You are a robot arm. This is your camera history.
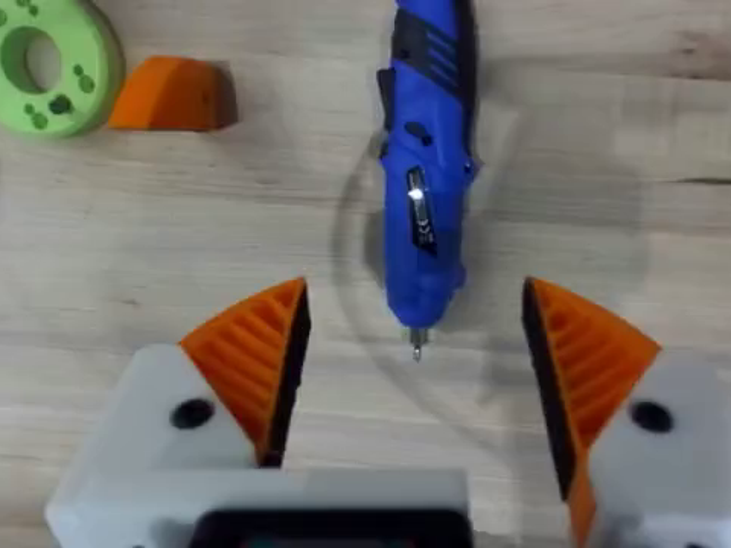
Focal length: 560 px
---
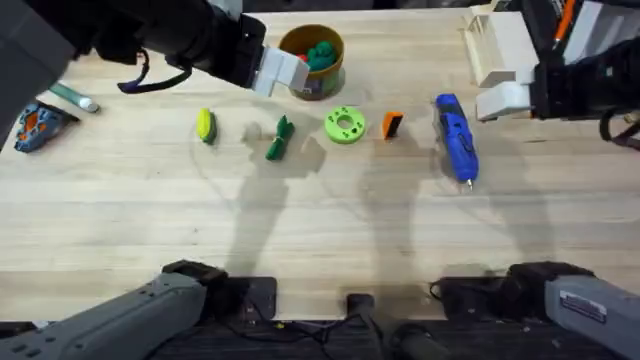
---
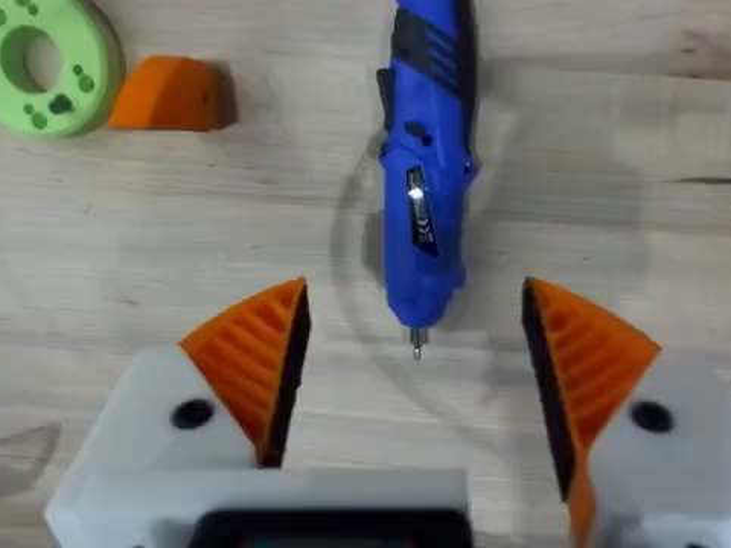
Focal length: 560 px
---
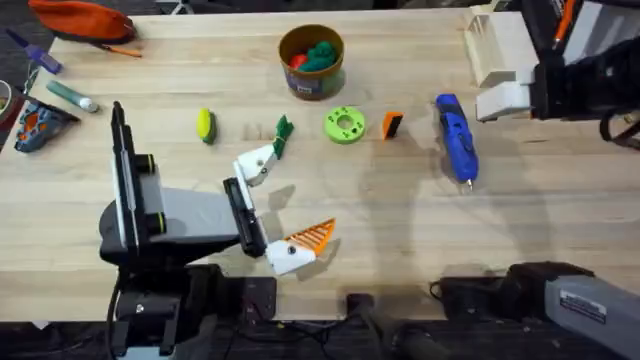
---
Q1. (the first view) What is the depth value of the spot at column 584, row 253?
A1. The z-distance from the camera to the spot at column 584, row 253 is 0.343 m.

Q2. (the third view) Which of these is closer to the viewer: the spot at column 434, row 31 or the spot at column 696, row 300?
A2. For the spot at column 434, row 31 versus the spot at column 696, row 300, closer to the camera is the spot at column 434, row 31.

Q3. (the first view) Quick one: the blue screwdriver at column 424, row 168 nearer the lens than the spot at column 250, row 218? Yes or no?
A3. yes

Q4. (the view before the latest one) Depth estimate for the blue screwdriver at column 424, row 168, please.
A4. Seen from the camera, the blue screwdriver at column 424, row 168 lies at a depth of 0.304 m.

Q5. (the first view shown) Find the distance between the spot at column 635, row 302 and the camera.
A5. Judging by eye, the spot at column 635, row 302 is 0.346 m from the camera.

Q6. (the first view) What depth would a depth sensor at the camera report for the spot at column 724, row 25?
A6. In camera coordinates, the spot at column 724, row 25 has a depth of 0.301 m.

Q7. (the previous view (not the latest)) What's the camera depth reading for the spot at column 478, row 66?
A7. The depth at the spot at column 478, row 66 is 0.325 m.

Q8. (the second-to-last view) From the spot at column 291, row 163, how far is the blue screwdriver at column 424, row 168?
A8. In the real scene, the spot at column 291, row 163 and the blue screwdriver at column 424, row 168 are separated by 0.094 m, point to point.

